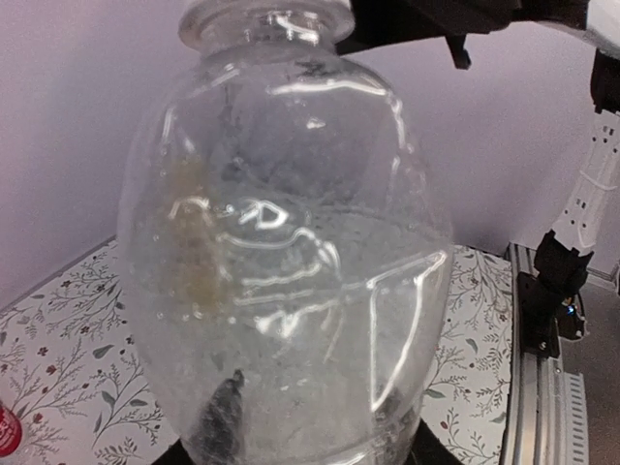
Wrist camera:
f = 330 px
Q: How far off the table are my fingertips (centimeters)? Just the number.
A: 25
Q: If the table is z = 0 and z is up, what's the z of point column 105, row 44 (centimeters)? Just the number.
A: 36
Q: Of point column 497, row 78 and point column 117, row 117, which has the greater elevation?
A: point column 497, row 78
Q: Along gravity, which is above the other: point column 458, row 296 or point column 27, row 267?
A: point column 27, row 267
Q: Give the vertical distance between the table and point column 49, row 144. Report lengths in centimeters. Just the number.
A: 21
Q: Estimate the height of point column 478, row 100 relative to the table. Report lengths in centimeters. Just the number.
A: 28
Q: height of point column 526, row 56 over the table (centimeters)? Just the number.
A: 39
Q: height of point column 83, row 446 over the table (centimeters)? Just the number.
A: 0
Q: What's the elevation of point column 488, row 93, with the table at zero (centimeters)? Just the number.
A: 30
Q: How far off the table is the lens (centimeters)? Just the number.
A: 34
